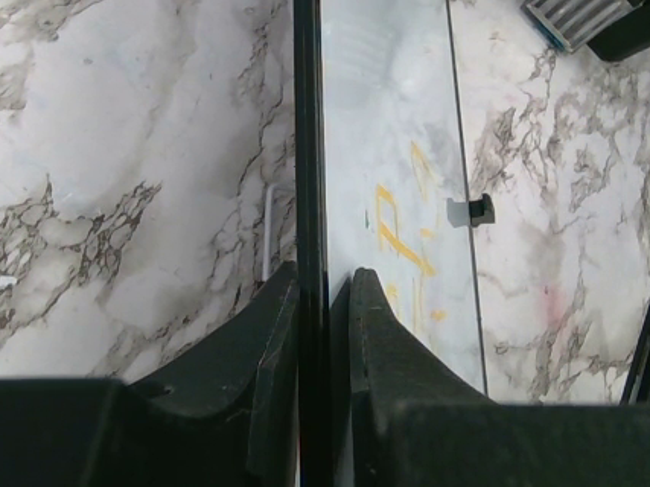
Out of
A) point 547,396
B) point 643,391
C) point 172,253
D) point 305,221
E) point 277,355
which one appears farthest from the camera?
point 643,391

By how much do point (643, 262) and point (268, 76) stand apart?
37.7 cm

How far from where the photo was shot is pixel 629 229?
531mm

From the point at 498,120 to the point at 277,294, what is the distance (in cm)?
40.5

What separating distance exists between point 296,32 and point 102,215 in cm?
21.7

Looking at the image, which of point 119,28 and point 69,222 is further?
point 119,28

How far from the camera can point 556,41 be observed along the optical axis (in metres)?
0.539

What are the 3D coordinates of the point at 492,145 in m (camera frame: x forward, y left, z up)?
(0.473, -0.135, 0.079)

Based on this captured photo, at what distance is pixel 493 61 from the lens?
0.496m

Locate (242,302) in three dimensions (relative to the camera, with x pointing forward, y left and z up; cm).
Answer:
(34.8, 4.7, -3.3)

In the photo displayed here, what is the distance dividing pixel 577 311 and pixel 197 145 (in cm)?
32.6

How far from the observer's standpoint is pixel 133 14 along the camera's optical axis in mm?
354

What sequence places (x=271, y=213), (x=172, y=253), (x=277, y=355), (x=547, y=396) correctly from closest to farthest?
(x=277, y=355), (x=172, y=253), (x=271, y=213), (x=547, y=396)

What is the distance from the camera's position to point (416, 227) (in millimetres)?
230

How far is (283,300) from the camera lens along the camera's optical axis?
0.119 meters

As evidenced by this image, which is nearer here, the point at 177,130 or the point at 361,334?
the point at 361,334

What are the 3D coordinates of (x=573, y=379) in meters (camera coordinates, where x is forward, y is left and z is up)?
(0.457, -0.191, -0.105)

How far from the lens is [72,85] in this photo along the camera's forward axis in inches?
12.97

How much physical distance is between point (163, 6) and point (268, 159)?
0.374 feet

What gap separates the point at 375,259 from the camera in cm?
16.9

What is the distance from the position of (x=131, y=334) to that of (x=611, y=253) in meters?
0.404

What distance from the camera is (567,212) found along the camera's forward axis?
1.628 ft

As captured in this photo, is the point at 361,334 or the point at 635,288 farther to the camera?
the point at 635,288
